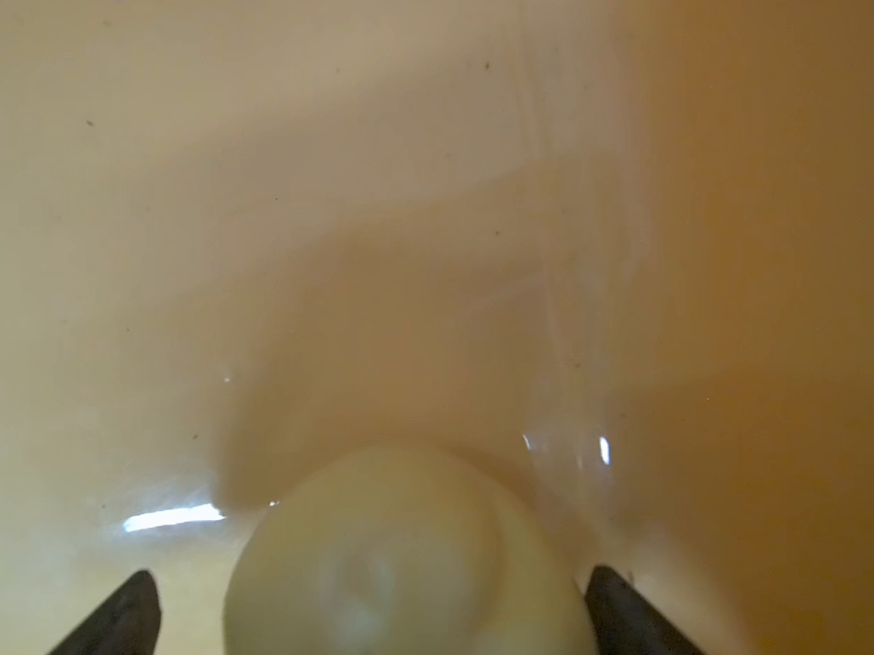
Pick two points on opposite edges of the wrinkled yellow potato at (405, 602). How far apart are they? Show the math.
Physical span ~ 6.4 cm
Opposite edges: (225, 602), (581, 602)
Apparent span = 581 - 225 = 356 px
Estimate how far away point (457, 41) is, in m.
0.096
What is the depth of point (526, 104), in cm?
9.7
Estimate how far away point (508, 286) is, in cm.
10.4
